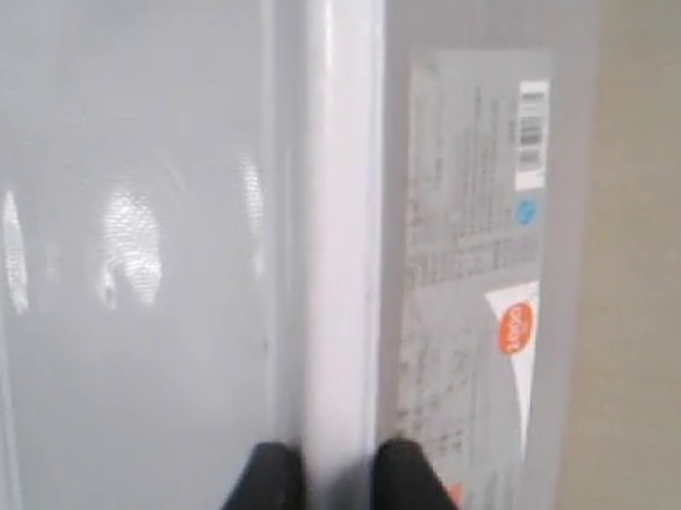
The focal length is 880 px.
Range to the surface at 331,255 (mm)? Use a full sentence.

Along the camera's viewing axis, the surface at 331,255 is 101 mm out.

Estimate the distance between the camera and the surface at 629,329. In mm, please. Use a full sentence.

The surface at 629,329 appears at a camera distance of 154 mm.

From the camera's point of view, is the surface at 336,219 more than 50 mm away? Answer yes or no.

Yes.

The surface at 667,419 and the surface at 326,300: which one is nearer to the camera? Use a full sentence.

Between the surface at 667,419 and the surface at 326,300, the one that comes first in depth is the surface at 326,300.

